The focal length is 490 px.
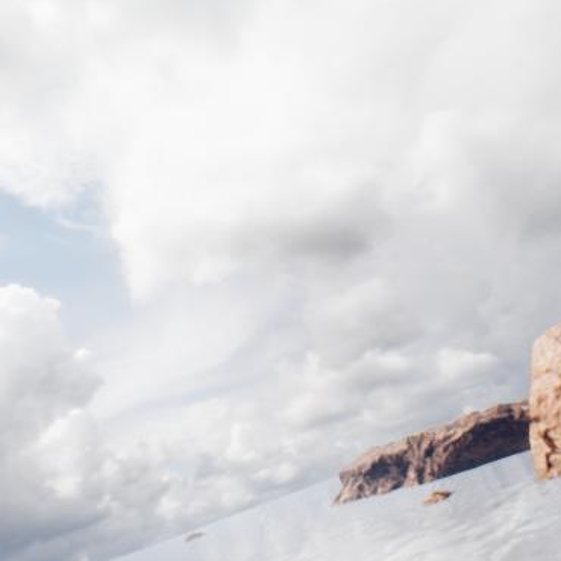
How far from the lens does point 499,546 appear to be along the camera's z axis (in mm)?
69327

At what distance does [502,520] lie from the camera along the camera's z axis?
8258 centimetres

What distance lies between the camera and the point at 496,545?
231 feet

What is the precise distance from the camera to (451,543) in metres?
80.0

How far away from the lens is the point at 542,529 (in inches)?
2752

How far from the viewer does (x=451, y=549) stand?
7648cm
